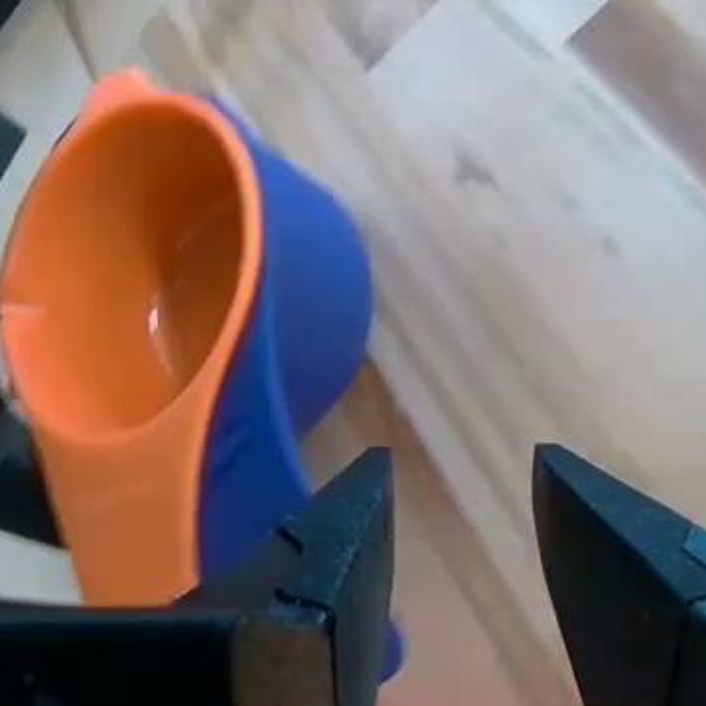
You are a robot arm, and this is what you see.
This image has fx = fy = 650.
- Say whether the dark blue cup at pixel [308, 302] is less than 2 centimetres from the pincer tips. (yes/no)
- no
